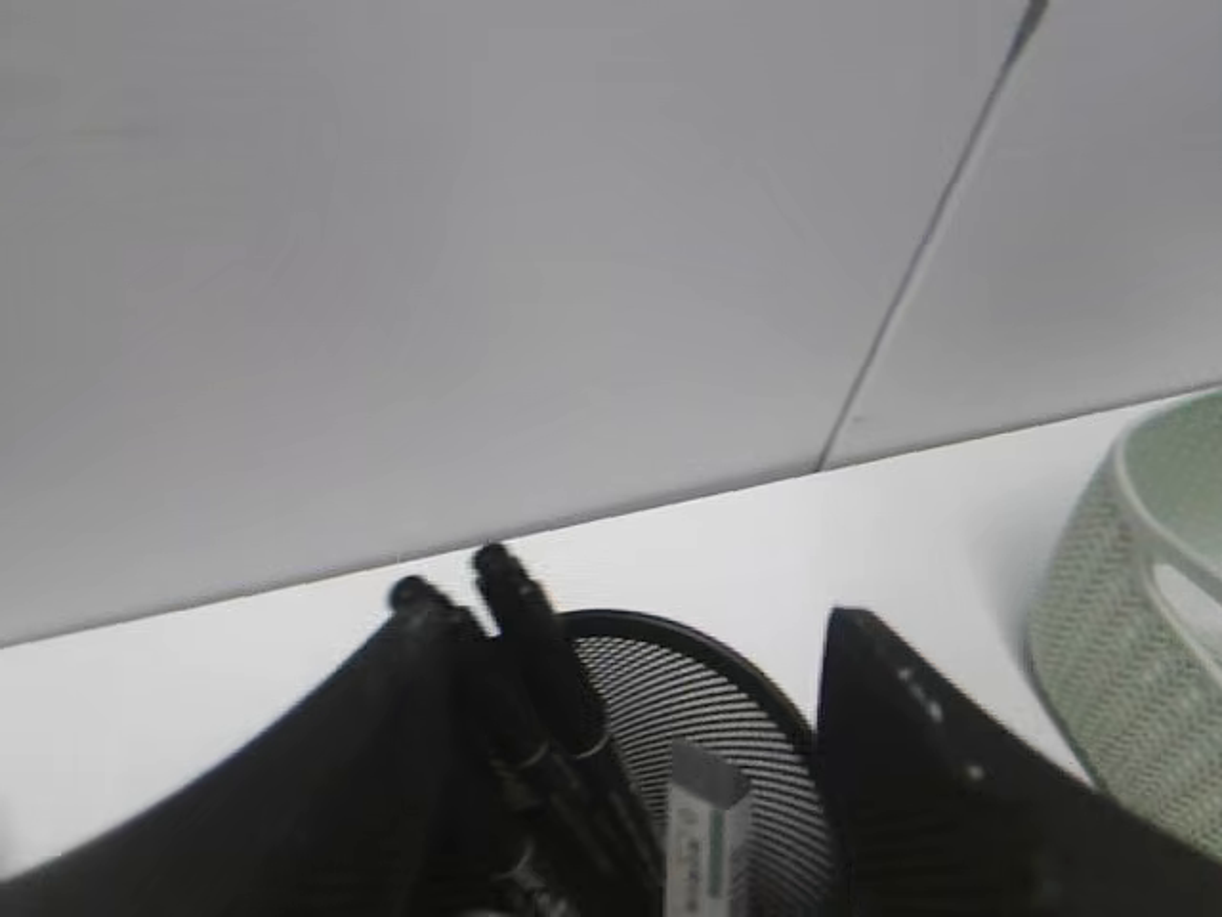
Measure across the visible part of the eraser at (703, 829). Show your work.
Physical span ≈ 1.6 cm
Opposite edges: (666, 827), (752, 832)
Span in pixels = √((752 - 666)² + (832 - 827)²) = 86 px
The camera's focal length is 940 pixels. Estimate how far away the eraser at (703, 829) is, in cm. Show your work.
Distance = focal length × physical span / span in pixels = 940 × 1.6 / 86 = 17.5 cm
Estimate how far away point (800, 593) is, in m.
0.325
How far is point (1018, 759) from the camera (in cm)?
8.2
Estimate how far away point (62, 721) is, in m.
0.256
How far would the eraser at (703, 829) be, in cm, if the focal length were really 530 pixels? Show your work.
Distance = focal length × physical span / span in pixels = 530 × 1.6 / 86 = 9.9 cm
